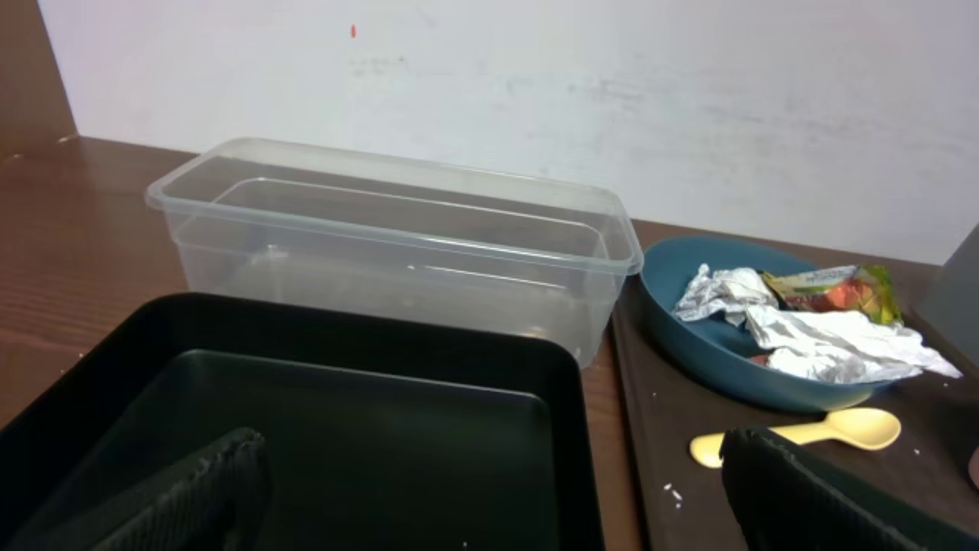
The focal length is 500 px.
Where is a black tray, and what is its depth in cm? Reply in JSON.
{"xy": [419, 418], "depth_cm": 30.6}
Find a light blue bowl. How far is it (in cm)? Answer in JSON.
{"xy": [712, 346], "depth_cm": 33.1}
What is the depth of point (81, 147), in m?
0.593
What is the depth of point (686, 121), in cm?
56.0
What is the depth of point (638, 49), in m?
0.527
